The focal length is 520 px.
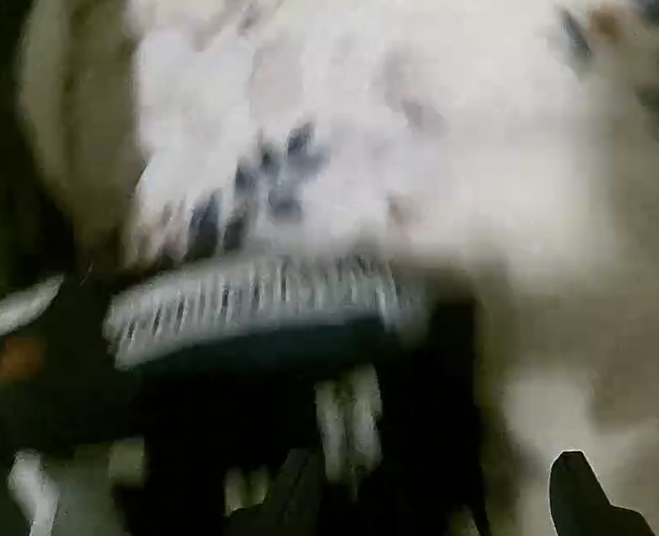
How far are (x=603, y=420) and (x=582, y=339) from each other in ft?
0.079

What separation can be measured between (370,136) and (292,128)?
0.088 ft

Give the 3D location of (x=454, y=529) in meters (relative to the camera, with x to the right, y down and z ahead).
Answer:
(0.035, 0.078, 0.137)

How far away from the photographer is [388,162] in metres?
0.151

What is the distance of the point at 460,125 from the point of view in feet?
0.469

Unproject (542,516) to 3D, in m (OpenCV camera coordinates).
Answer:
(0.060, 0.073, 0.129)

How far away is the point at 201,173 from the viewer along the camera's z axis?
6.95 inches

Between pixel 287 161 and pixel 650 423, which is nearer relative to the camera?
pixel 650 423

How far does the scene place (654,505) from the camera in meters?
0.116

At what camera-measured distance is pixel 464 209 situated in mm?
142

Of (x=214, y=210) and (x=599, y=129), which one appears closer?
(x=599, y=129)

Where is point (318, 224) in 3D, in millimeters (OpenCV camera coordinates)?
(-4, -13, 159)

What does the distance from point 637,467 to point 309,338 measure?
0.335 feet

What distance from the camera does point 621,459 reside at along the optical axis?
0.121 metres

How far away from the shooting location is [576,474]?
8.9cm

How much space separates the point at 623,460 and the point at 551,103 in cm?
10.5

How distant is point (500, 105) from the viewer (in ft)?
0.453

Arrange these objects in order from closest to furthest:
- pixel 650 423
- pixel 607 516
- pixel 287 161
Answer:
1. pixel 607 516
2. pixel 650 423
3. pixel 287 161

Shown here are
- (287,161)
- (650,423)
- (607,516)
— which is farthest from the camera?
(287,161)

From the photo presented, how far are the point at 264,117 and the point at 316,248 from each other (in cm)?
4.9

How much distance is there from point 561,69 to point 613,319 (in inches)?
2.91

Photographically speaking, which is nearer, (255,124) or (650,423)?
(650,423)

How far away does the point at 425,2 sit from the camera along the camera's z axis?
0.485ft
